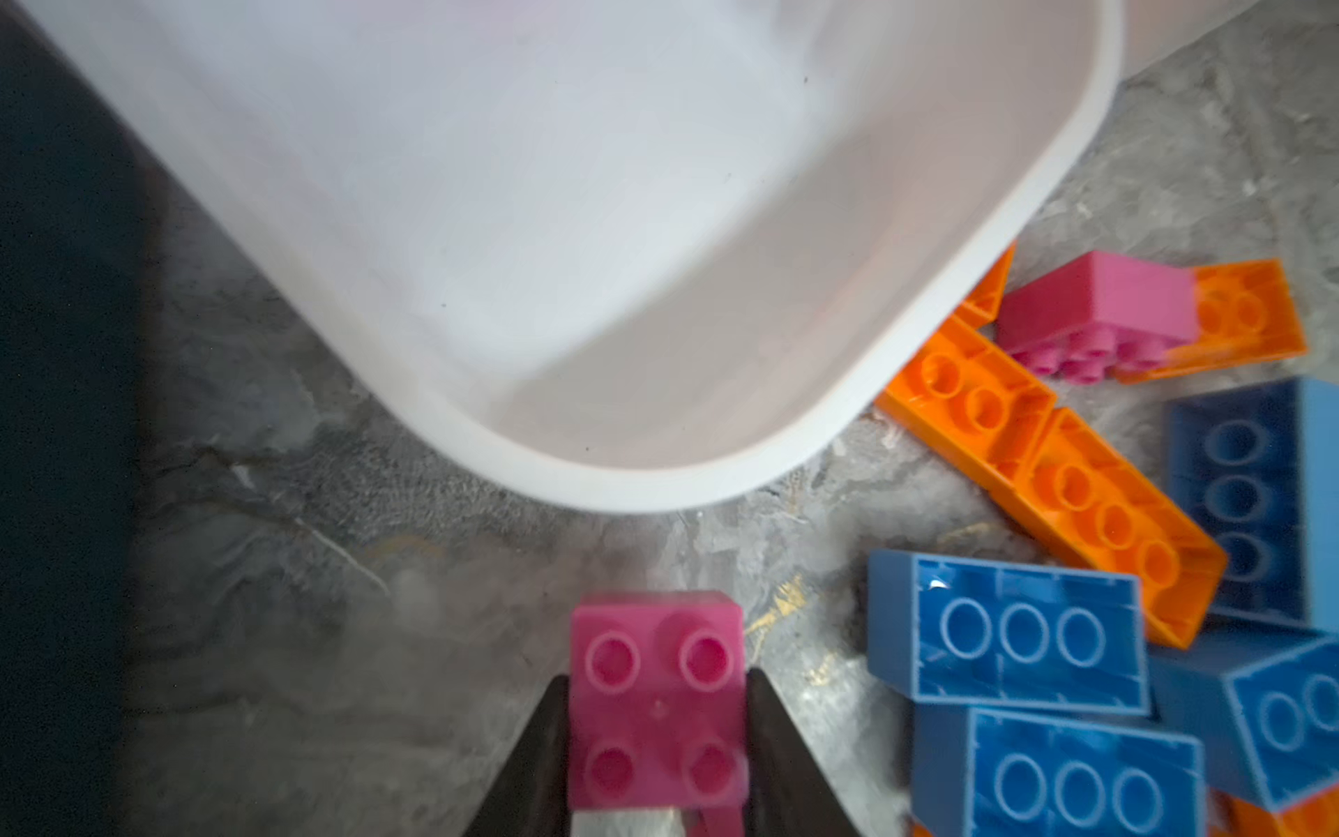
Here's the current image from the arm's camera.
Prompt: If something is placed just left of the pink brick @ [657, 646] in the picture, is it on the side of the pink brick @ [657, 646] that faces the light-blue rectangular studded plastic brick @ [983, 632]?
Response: no

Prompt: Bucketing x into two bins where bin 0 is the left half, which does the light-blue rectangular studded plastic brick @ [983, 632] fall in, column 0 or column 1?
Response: column 1

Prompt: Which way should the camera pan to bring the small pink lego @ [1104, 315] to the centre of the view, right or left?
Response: right

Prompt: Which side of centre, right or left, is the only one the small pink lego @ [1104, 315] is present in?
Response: right

